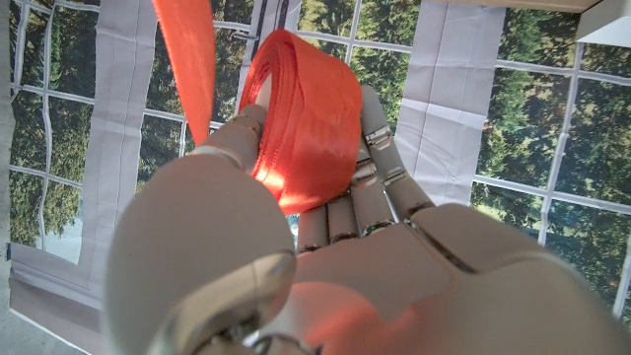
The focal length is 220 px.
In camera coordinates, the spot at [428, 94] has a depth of 16.4 inches.
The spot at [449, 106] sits 16.3 inches from the camera.
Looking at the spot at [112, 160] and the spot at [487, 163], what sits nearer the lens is the spot at [487, 163].
